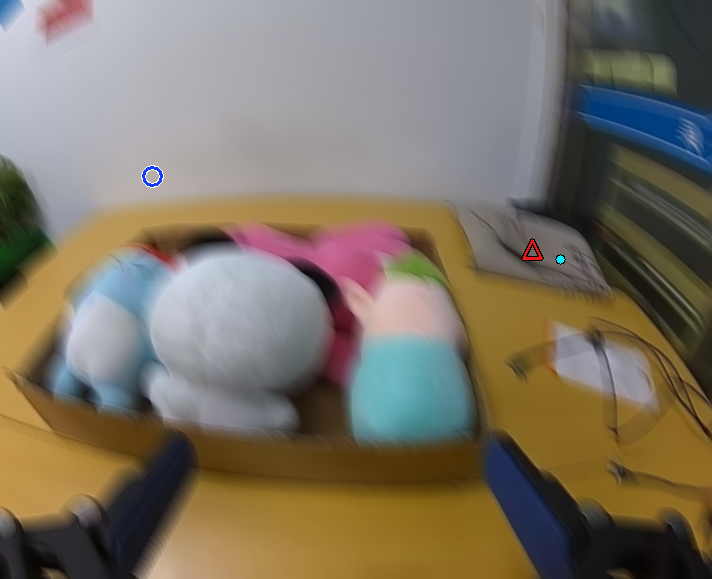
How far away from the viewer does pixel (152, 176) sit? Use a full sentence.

From the viewpoint of this photo, pixel (152, 176) is 86.1 cm away.

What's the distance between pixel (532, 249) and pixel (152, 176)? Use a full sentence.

The real-world distance between pixel (532, 249) and pixel (152, 176) is approximately 99.5 cm.

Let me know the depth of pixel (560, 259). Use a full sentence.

Pixel (560, 259) lies at roughly 60.5 cm from the camera.

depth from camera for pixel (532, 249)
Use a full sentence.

The camera is separated from pixel (532, 249) by 61.1 cm.

